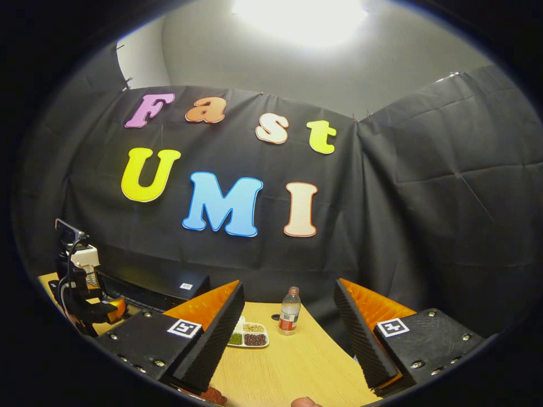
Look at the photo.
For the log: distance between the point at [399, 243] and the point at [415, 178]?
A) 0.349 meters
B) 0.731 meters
A

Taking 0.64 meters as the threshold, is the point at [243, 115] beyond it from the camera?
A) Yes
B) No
A

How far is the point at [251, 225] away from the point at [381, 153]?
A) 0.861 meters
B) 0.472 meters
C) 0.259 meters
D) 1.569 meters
A

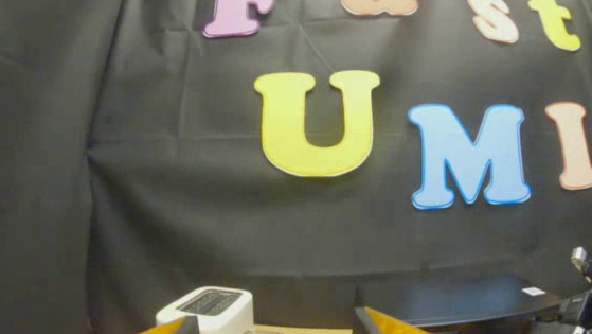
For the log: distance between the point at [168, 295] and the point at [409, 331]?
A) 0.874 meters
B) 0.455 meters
A

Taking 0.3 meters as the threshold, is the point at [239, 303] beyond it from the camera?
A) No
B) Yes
B

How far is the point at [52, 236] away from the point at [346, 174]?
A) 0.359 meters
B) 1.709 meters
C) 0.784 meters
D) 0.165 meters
C

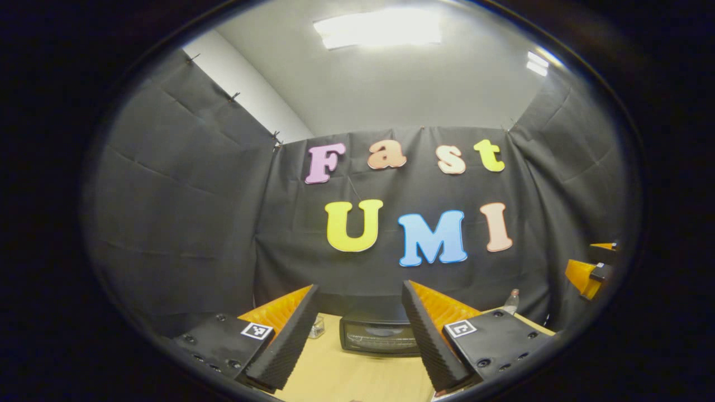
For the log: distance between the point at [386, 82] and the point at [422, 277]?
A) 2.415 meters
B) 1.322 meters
A

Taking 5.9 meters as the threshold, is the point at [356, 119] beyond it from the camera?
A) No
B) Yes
A

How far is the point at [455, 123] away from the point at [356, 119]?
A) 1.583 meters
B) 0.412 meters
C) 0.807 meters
A

